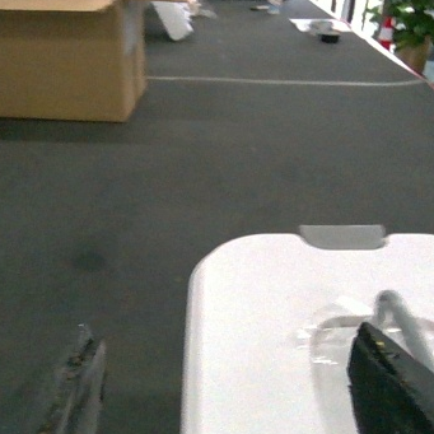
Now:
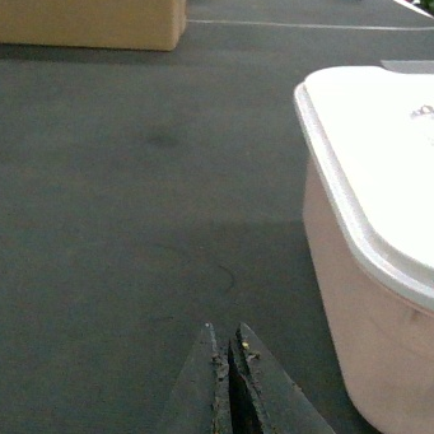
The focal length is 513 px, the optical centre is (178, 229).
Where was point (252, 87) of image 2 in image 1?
[201, 174]
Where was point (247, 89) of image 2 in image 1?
[195, 178]
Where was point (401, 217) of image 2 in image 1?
out of view
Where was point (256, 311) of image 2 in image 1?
out of view
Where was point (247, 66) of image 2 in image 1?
[201, 143]
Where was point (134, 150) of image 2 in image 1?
[53, 276]
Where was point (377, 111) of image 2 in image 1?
[272, 338]
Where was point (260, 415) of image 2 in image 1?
on the gripper
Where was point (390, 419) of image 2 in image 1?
out of view
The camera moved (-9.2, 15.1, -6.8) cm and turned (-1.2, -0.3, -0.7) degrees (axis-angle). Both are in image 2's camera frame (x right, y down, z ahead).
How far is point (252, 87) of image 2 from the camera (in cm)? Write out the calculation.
Same point in image 1: (201, 174)
Lens distortion: small
Corrected for the turn = (201, 174) rotated by (1.2, 0.3, 0.7) degrees = (204, 163)
Shift in y = 163 - 87 = 76 px
Pixels from centre = 163 - 229 = -66 px
Depth = (focal length * move down - pixels from centre * move ahead) / shift = (513 * 15.1 - (-66) * (-6.8)) / 76 = (7746.3 - 448.8) / 76 = 7297.5 / 76 = 96.0 cm
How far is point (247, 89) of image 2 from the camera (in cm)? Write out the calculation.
Same point in image 1: (195, 178)
Lens distortion: small
Corrected for the turn = (195, 178) rotated by (1.2, 0.3, 0.7) degrees = (198, 167)
Shift in y = 167 - 89 = 78 px
Pixels from centre = 167 - 229 = -62 px
Depth = (focal length * move down - pixels from centre * move ahead) / shift = (513 * 15.1 - (-62) * (-6.8)) / 78 = (7746.3 - 421.6) / 78 = 7324.7 / 78 = 93.9 cm
